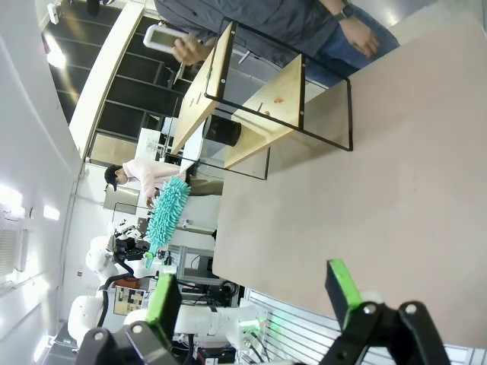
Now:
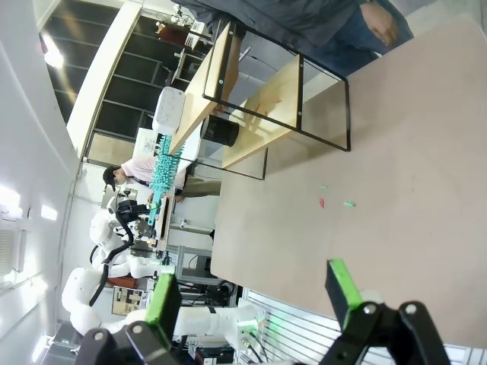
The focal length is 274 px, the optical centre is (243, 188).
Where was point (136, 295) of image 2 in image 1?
[138, 295]
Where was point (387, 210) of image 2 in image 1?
[389, 210]
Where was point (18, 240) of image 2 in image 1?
[20, 240]
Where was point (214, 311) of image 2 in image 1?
[215, 311]
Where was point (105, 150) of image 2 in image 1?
[107, 150]
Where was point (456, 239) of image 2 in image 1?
[458, 239]
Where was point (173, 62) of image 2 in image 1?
[175, 63]
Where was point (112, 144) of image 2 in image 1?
[115, 145]
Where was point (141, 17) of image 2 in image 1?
[144, 18]
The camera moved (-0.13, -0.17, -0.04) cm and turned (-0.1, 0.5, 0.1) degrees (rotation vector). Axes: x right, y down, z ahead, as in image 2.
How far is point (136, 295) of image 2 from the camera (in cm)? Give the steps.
Match in image 1: (138, 295)
Lens distortion: too large to triangulate
Estimated depth ≈ 285.3 cm
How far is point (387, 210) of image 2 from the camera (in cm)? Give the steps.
Match in image 1: (389, 210)
Lens distortion: too large to triangulate
Estimated depth ≈ 47.5 cm
